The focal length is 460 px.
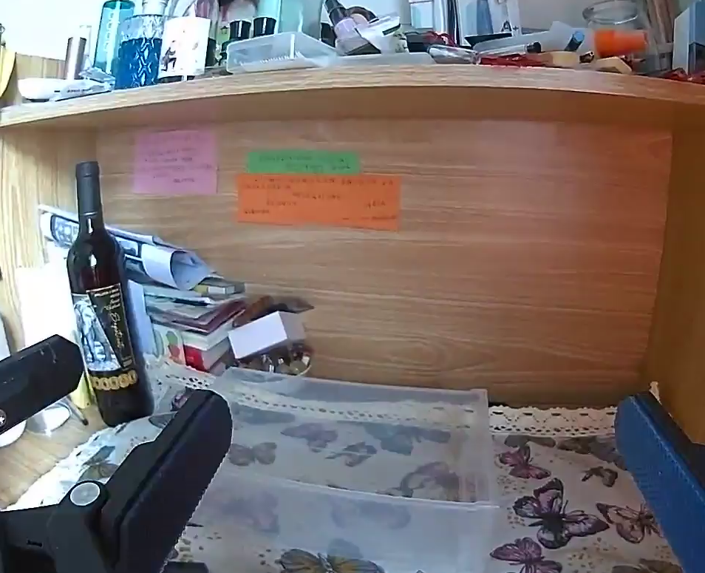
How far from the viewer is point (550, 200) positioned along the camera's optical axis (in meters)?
0.46

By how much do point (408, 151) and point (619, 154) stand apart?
240 mm

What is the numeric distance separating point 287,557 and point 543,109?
0.42 metres

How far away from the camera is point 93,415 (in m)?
0.48

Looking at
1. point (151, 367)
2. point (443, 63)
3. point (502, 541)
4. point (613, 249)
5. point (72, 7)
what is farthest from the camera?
point (72, 7)

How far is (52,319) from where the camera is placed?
0.49 metres

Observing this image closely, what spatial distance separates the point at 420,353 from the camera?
549 millimetres

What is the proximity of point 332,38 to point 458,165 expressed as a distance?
0.20 metres

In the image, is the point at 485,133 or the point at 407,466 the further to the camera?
the point at 485,133

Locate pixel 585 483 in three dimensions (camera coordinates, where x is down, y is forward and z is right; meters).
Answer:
(0.182, 0.347, 0.204)

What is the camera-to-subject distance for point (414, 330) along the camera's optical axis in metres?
0.55

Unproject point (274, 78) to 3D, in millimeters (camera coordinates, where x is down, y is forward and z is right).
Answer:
(-143, 291, -58)

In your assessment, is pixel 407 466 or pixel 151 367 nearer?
pixel 407 466

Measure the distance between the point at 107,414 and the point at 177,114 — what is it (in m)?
0.34

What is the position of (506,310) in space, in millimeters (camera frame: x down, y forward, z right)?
(29, 510, 178)

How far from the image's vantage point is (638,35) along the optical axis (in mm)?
247

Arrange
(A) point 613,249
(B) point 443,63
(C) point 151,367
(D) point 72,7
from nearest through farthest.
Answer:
(B) point 443,63
(A) point 613,249
(C) point 151,367
(D) point 72,7

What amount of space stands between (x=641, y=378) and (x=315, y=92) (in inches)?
19.28

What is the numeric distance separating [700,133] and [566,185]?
0.17 metres

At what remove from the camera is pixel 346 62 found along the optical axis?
28.6 cm

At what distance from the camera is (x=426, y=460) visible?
0.42m

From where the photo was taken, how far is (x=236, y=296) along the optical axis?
55.0 centimetres

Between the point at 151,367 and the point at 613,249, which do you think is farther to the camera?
the point at 151,367
